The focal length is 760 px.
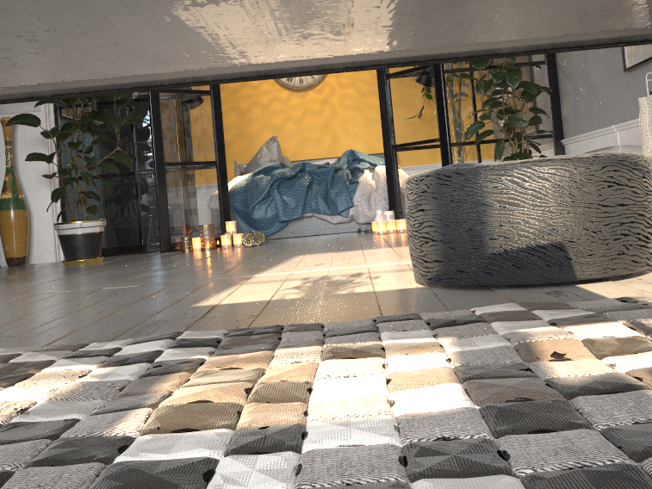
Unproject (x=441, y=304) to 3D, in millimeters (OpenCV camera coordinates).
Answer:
(284, 146, 1902)

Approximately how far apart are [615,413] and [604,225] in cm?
122

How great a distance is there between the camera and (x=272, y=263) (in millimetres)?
3732

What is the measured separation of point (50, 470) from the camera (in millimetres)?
822

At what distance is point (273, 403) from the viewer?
1.04 m

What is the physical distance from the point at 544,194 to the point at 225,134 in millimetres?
6972

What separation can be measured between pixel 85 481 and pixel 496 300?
1293 millimetres

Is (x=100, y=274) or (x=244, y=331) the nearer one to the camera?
(x=244, y=331)

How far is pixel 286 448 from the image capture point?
84 centimetres

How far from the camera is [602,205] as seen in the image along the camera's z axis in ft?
6.50

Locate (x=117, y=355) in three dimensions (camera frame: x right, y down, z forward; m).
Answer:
(-0.39, 0.21, 1.46)

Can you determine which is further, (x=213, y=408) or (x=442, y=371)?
(x=442, y=371)

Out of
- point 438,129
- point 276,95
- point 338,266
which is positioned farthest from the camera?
point 276,95

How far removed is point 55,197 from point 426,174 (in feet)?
12.2

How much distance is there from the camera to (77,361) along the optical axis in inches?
56.4

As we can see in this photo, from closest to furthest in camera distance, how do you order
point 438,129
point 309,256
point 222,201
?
point 309,256
point 438,129
point 222,201

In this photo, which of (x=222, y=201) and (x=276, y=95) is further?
(x=276, y=95)

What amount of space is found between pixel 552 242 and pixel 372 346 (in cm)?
84

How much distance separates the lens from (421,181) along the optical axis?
2186 mm

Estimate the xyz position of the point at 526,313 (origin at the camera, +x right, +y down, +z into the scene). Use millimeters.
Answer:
(392, 134, 1511)

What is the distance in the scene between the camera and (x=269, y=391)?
3.56 ft

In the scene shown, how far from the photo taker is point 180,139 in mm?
5701

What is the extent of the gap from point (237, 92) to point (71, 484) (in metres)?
8.10
